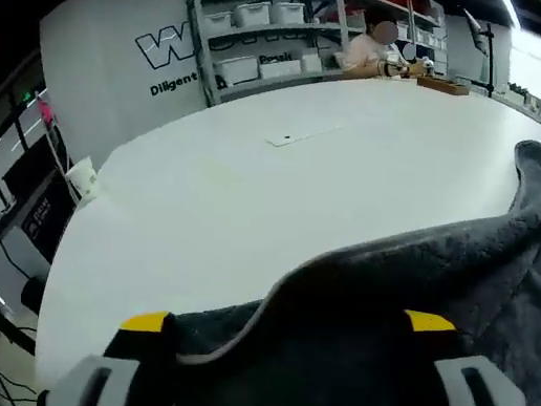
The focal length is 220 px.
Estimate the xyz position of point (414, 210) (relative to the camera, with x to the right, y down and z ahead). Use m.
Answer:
(0.149, 0.005, 0.194)

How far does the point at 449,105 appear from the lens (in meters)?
0.561

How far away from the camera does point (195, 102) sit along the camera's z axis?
2.233 metres

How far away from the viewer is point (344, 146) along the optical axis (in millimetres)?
333

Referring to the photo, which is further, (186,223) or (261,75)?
(261,75)

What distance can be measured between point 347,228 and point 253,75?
2281mm

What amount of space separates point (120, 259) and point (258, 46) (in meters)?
2.769

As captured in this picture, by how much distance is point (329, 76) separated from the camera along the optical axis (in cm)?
245.2

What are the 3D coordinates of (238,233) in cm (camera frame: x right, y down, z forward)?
(-3.2, 3.0, 21.5)

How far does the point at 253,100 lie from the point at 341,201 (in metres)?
0.717

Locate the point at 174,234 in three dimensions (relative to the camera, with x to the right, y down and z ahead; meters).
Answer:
(-0.109, 0.034, 0.232)

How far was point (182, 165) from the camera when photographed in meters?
0.389

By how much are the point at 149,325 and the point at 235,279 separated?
94mm

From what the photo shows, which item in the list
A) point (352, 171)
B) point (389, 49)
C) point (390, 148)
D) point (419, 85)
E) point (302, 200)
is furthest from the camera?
point (389, 49)

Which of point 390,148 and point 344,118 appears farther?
point 344,118

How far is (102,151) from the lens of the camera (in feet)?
6.114

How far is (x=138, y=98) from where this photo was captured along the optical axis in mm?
1892

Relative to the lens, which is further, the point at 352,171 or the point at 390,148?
the point at 390,148

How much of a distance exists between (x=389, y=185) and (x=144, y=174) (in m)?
0.441

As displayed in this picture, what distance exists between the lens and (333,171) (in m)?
0.276

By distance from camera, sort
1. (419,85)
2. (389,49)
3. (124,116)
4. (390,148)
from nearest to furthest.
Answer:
(390,148) → (419,85) → (389,49) → (124,116)

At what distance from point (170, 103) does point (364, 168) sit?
246.6 cm

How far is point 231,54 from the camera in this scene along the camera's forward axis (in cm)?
210.9
